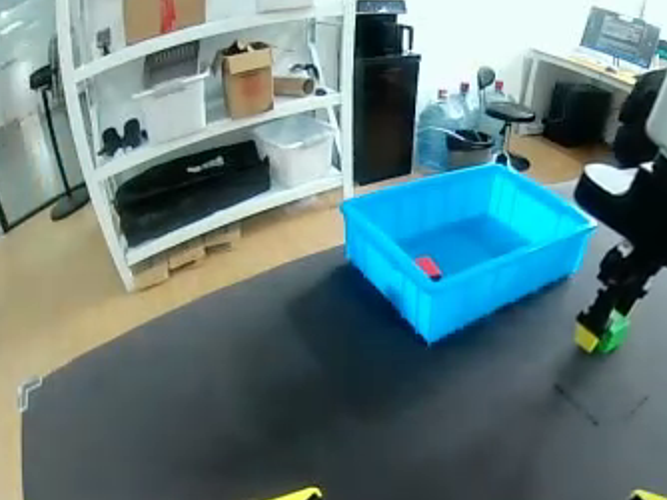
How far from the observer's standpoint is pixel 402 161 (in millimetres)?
2247

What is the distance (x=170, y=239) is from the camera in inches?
68.77

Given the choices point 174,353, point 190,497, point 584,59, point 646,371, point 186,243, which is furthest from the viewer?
point 584,59

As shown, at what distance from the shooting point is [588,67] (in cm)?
212.2

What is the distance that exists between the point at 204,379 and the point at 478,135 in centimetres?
212.1

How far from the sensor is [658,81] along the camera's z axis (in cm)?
127.7

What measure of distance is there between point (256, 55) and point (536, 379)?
150.3 cm

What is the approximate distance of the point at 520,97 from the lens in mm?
2609

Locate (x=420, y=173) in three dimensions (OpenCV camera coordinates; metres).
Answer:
(0.460, -0.433, 2.292)

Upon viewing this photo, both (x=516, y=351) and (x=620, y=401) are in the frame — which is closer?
(x=620, y=401)

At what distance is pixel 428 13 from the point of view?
2.121 m

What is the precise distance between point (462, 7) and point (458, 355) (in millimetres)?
2473

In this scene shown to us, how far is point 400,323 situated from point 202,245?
159.1 centimetres

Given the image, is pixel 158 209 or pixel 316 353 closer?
pixel 316 353

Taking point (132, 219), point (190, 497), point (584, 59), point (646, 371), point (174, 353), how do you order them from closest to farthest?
point (190, 497)
point (646, 371)
point (174, 353)
point (132, 219)
point (584, 59)

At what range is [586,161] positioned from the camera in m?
2.477

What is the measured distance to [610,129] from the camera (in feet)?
8.598

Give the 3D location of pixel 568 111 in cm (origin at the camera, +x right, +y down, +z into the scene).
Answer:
(151.2, -104.9, 249.5)

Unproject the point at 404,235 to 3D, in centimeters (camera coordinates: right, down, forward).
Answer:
(8.2, -1.8, 49.0)

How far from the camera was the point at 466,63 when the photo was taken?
2.354 meters

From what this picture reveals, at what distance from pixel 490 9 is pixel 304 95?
1411mm

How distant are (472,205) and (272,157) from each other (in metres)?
1.530

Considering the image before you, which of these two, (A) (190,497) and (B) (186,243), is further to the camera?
(B) (186,243)
